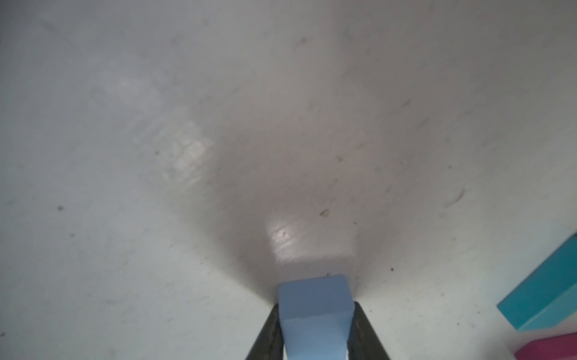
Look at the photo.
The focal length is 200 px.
Identify whether the end effector should move up or down in the wrist image to point at the light blue block at 309,295. up
depth of the light blue block at 309,295
In inches, please. roughly 3.1 inches
